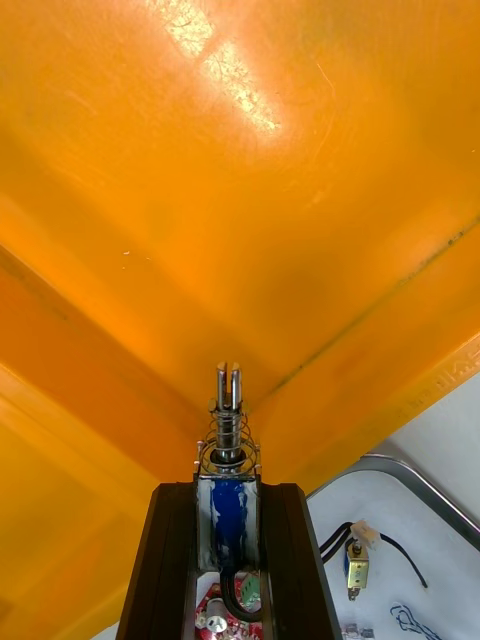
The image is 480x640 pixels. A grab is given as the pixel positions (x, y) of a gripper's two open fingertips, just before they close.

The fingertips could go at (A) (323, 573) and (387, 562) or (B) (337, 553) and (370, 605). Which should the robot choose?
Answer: A

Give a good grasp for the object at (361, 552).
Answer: [[328, 571], [378, 569]]

